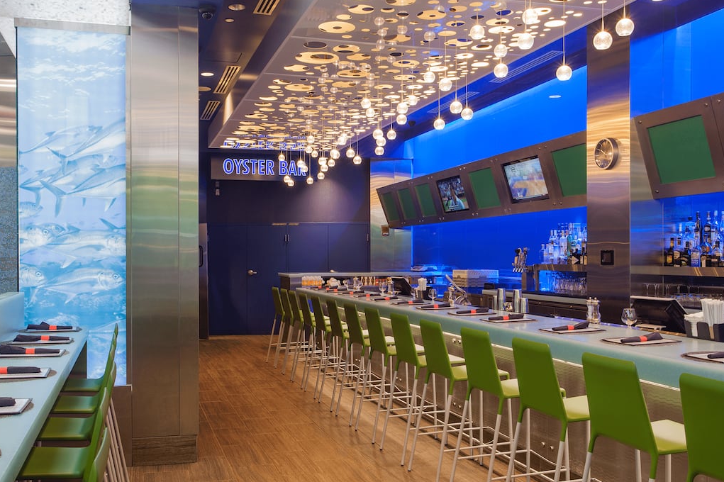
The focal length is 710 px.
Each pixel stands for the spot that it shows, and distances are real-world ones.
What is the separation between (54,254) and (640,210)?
16.1ft

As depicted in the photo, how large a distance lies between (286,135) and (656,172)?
6047 mm

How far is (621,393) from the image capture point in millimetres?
2885

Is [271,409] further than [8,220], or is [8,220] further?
[271,409]

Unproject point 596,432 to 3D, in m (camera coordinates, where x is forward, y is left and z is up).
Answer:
(3.11, -1.01, -0.83)

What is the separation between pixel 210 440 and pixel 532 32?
169 inches

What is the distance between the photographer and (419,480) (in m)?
4.60

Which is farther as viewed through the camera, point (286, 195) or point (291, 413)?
point (286, 195)

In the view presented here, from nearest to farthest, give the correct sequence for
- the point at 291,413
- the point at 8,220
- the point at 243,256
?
the point at 8,220 → the point at 291,413 → the point at 243,256

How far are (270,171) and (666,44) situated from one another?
805 centimetres

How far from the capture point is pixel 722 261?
228 inches

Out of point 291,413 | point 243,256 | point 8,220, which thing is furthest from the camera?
point 243,256

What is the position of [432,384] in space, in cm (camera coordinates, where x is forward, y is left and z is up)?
(617, -61, -125)

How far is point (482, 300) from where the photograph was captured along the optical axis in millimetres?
6621

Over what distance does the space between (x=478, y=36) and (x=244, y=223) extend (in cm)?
942

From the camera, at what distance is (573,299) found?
724 centimetres

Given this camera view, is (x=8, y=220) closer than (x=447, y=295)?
Yes

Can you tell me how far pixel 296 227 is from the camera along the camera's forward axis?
13.5 metres

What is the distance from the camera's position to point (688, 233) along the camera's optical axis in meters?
6.39

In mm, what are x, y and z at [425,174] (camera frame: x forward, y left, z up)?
(12928, -1147, 1210)

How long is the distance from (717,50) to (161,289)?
504 cm

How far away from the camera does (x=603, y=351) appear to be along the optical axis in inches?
150

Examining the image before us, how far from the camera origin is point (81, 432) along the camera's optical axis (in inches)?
128
